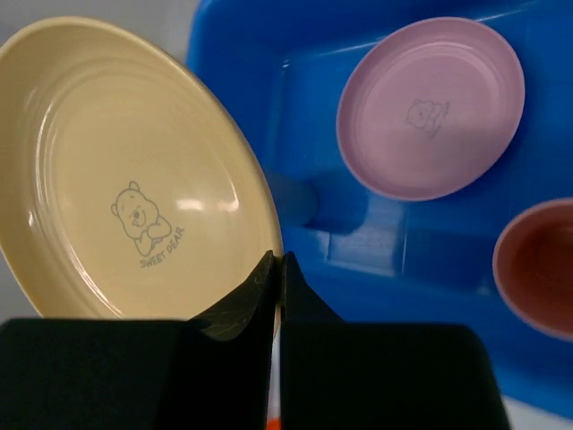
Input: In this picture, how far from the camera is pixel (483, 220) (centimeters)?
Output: 36.2 cm.
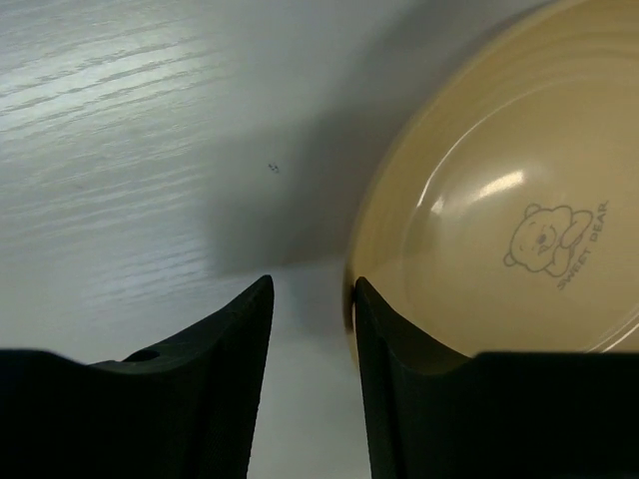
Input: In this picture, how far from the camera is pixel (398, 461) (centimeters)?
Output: 7.1 cm.
